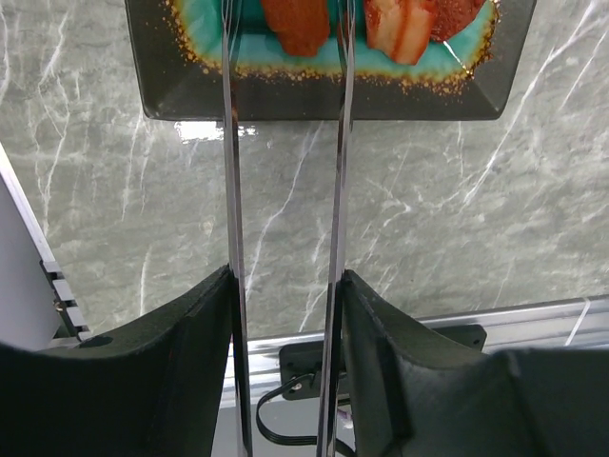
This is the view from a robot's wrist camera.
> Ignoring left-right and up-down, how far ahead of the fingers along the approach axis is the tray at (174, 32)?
About 111 mm
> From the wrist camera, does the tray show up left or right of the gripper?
Left
